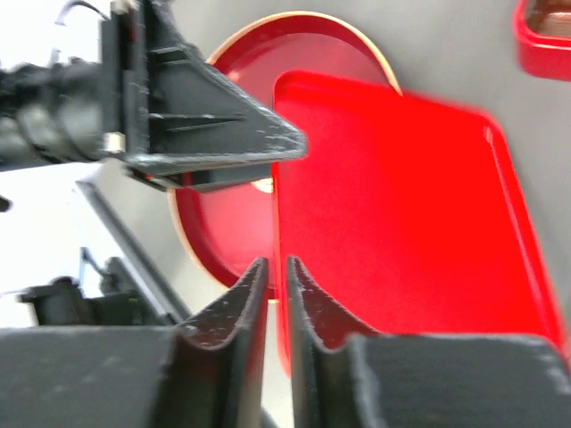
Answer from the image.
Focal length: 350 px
Operator: Please report the distance between the lens and the spot at pixel (42, 49). Report lengths in millimeters.
Robot: That's 516 mm.
Operator: Please report the distance between the lens and the spot at pixel (172, 140). Report lengths in millimeters.
Robot: That's 184 mm.
Operator: Please report the distance between the lens and the spot at pixel (396, 243). Report lengths in millimeters.
Robot: That's 207 mm.
Operator: Please report the distance between the lens and the spot at pixel (22, 69). Report lengths in millimeters.
Robot: That's 201 mm.
Operator: Please report the distance between the lens and the spot at pixel (238, 252). Report lengths in millimeters.
Robot: That's 414 mm.
